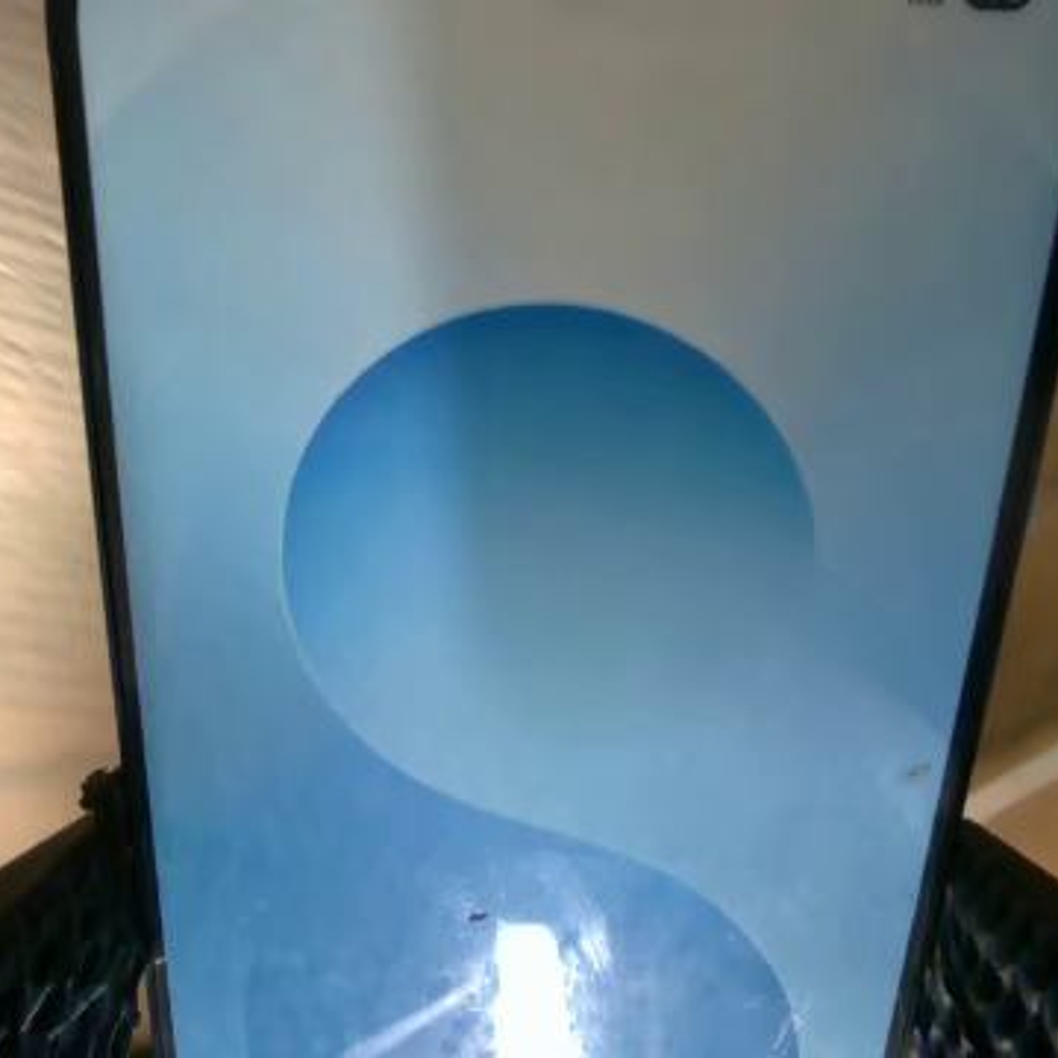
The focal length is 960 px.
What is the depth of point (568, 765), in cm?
8.4
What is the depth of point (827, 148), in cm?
6.7
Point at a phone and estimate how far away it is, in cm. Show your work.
Location: (574, 280)
Edge pixels: (101, 528), (1021, 528)
Apparent size = 1021 − 101 = 920 px
Actual size ≈ 7.5 cm
Distance from the camera = focal length × actual size / apparent size = 960 × 7.5 / 920 = 7.8 cm
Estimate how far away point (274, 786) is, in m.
0.09
